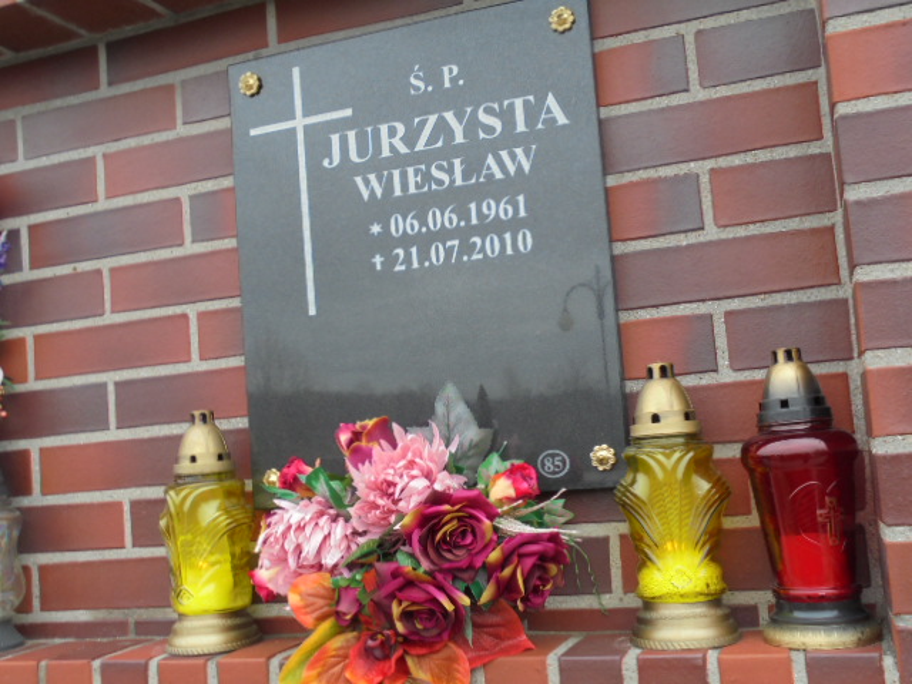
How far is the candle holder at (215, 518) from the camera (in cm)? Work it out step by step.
Edges: (201, 410), (216, 655)
True size ≈ 29.3 cm
Size in the image = √((216 − 201)² + (655 − 410)²) = 245 px
Focal length ≈ 1000 px
Distance from the camera = focal length × true size / size in the image = 1000 × 29.3 / 245 = 119.6 cm
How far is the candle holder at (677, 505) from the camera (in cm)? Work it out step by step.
Edges: (662, 361), (684, 649)
True size ≈ 29.5 cm
Size in the image = √((684 − 662)² + (649 − 361)²) = 289 px
Distance from the camera = focal length × true size / size in the image = 1000 × 29.5 / 289 = 102.1 cm
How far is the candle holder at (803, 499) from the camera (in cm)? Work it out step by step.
Edges: (786, 348), (824, 650)
True size ≈ 29.6 cm
Size in the image = √((824 − 786)² + (650 − 348)²) = 304 px
Distance from the camera = focal length × true size / size in the image = 1000 × 29.6 / 304 = 97.4 cm
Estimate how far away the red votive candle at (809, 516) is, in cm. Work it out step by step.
Edges: (786, 347), (822, 649)
True size ≈ 29.6 cm
Size in the image = √((822 − 786)² + (649 − 347)²) = 304 px
Distance from the camera = focal length × true size / size in the image = 1000 × 29.6 / 304 = 97.4 cm
